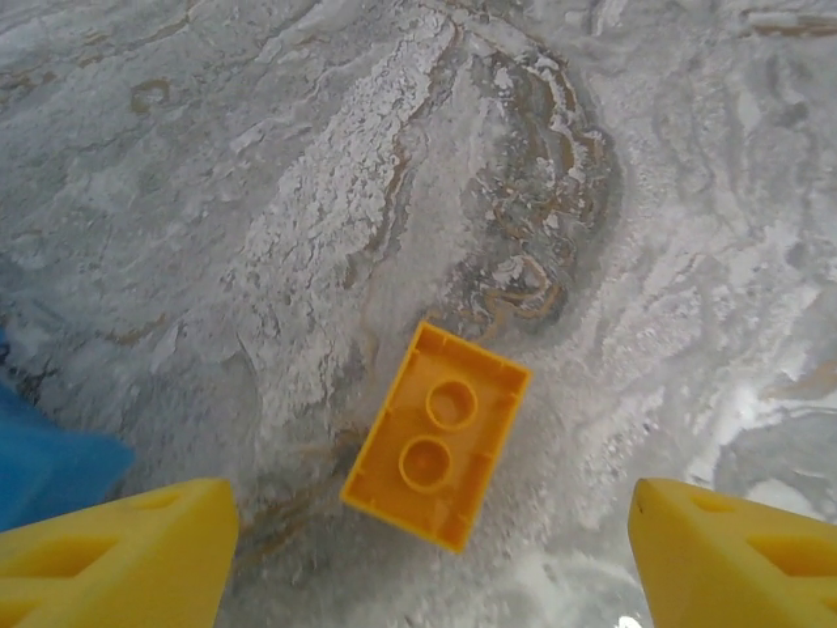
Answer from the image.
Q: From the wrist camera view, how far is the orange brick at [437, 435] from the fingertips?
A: 37 mm
